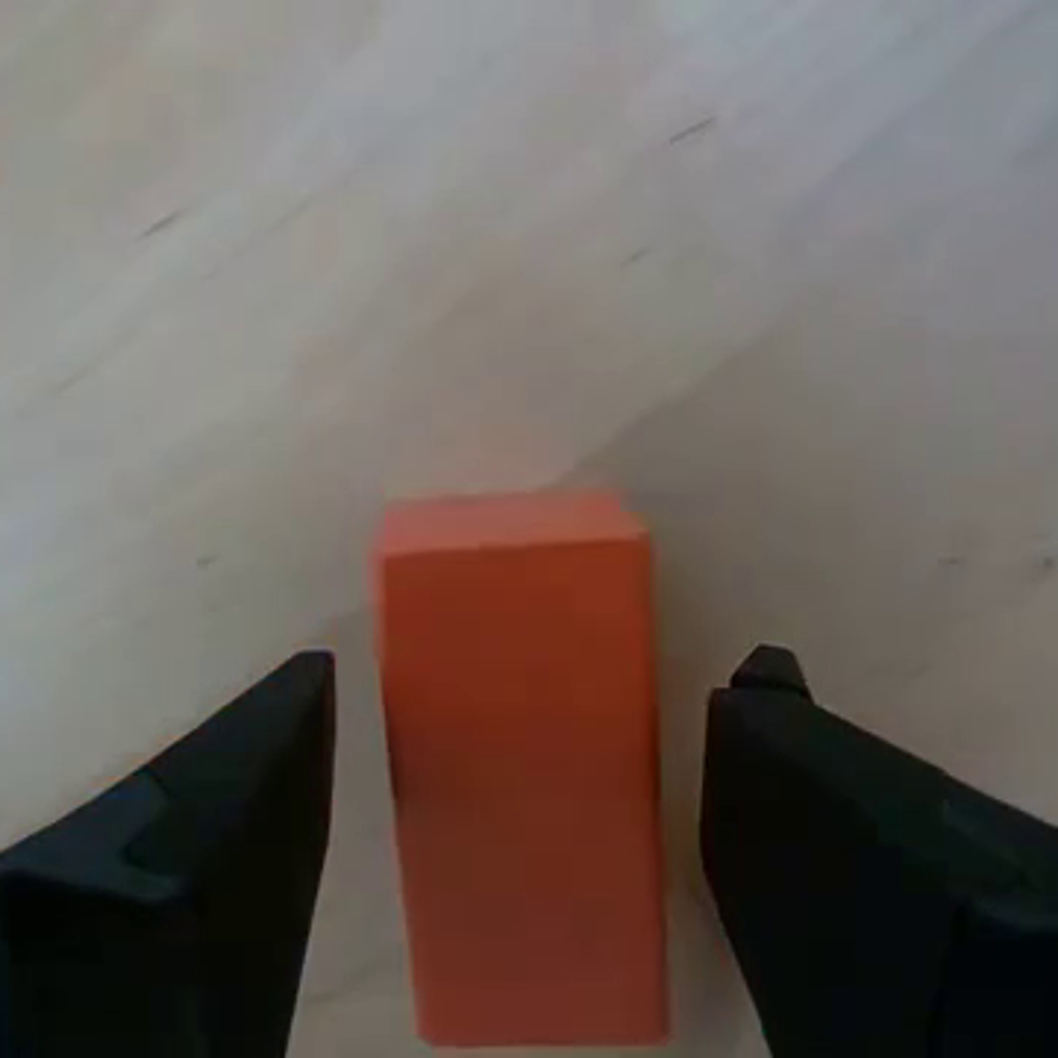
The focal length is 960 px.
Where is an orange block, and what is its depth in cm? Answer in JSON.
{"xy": [518, 756], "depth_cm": 10.0}
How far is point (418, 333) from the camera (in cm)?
12.1
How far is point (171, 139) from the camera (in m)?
0.118
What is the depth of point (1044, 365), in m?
0.118
